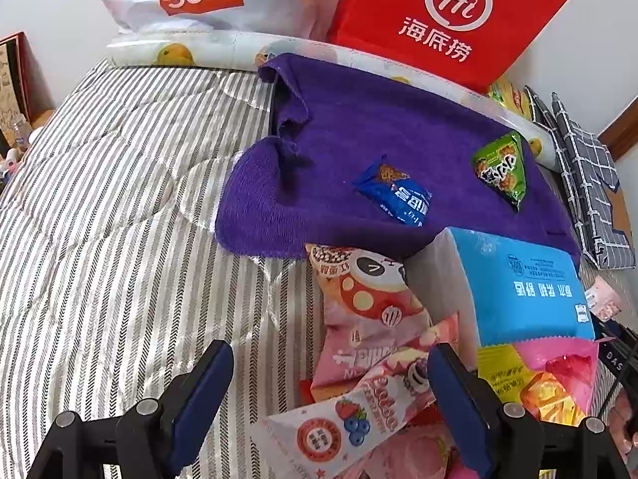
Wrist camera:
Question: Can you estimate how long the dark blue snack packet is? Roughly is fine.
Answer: 6 cm.

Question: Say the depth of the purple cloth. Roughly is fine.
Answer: 24 cm.

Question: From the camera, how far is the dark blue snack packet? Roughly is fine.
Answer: 23 cm.

